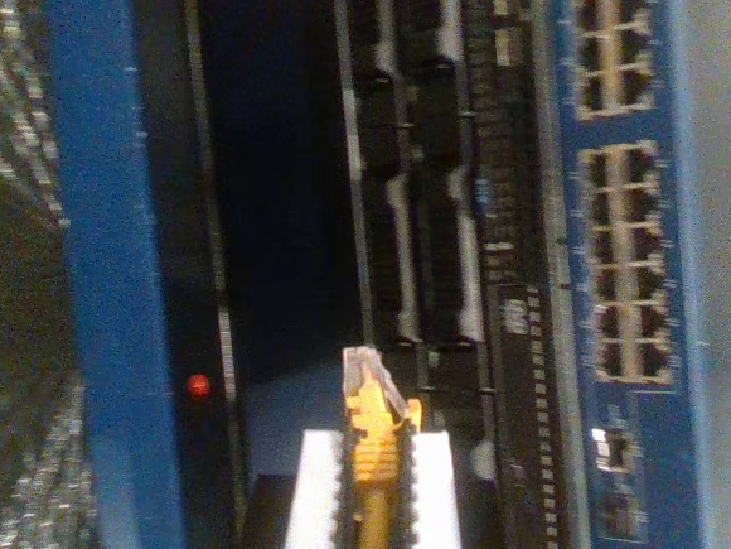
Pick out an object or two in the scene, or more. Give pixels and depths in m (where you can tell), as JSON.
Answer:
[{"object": "cable", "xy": [371, 489]}, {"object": "small red LED", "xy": [199, 385], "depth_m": 0.386}, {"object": "blue switch", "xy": [628, 235], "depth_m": 0.279}, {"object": "small clear plug", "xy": [363, 366]}]

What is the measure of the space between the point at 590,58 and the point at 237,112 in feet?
0.578

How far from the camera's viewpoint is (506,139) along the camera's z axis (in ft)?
0.951

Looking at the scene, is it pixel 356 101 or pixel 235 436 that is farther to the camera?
pixel 235 436

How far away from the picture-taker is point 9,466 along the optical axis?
11.71 inches

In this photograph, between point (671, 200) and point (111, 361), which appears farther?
point (111, 361)

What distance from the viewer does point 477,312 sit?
300 millimetres

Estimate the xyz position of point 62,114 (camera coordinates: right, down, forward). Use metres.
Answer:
(-0.126, -0.067, 0.326)

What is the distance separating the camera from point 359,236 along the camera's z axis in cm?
33.1

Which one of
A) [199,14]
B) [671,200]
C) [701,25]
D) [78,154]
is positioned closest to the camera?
[671,200]

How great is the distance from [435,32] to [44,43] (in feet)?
0.519

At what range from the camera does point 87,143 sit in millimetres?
337

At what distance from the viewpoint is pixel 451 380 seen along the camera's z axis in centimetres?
31.1

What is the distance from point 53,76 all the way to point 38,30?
0.018 m

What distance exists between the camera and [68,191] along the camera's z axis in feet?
1.078

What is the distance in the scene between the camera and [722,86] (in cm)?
32.7

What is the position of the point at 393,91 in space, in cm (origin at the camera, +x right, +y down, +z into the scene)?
(1.1, -7.4, 31.1)
